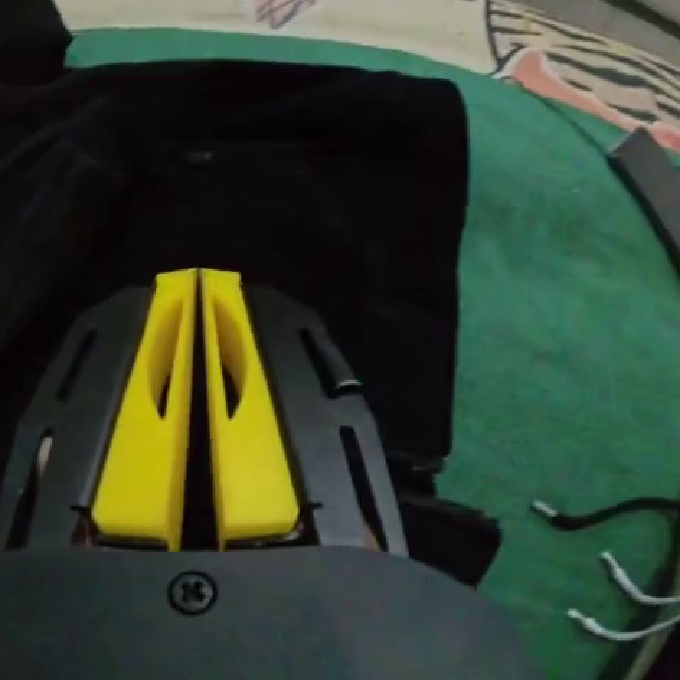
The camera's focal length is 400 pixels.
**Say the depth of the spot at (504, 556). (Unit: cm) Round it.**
~30 cm

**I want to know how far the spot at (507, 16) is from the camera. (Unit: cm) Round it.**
~51 cm

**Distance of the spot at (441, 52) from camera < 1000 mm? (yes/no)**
yes

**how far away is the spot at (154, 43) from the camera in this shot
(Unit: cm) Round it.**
~41 cm

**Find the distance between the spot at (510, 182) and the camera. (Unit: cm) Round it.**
~39 cm

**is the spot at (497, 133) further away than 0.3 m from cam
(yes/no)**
yes

